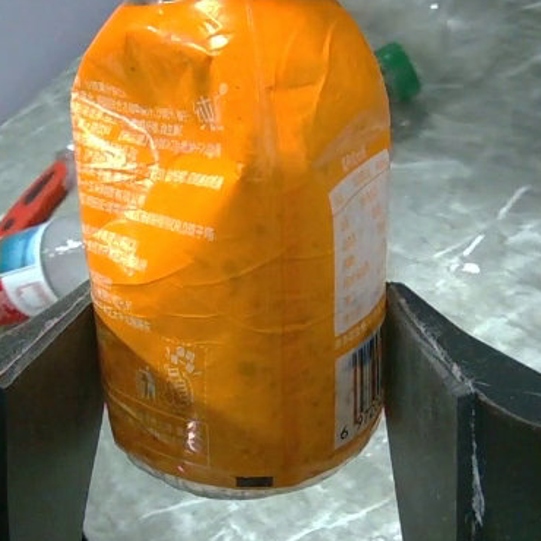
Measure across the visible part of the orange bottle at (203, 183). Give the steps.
True size ≈ 5.4 cm
Opposite edges: (78, 183), (388, 183)
Apparent size = 388 - 78 = 310 px
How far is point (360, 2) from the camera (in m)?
0.459
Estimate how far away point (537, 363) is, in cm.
31.0
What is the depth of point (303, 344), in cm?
10.6
